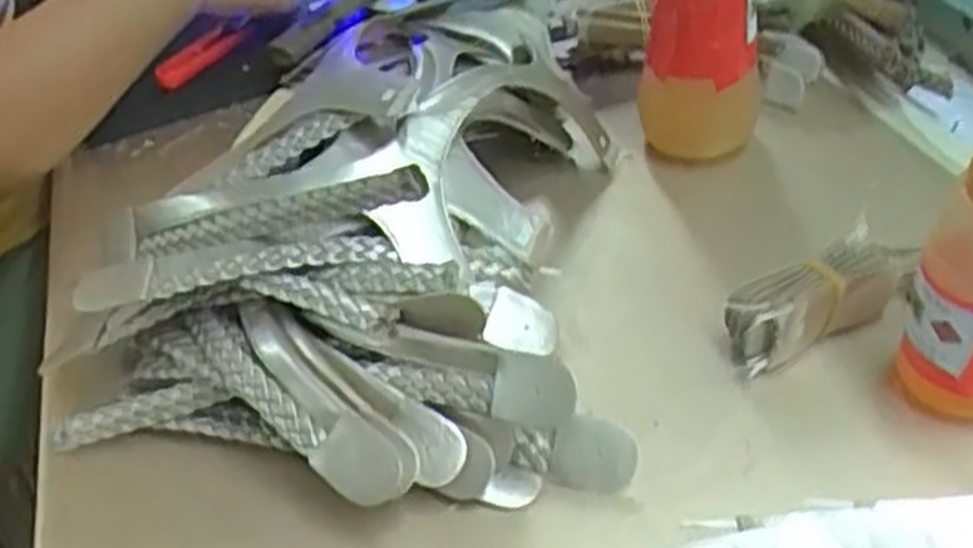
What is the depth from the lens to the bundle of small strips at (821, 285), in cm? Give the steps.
Edge pixels: (731, 361), (917, 247)
True span across the line of sight ≈ 9.7 cm
Apparent span = √((917 − 731)² + (361 − 247)²) = 218 px
Focal length ≈ 990 px
Distance = focal length × true span / apparent span = 990 × 9.7 / 218 = 44.1 cm
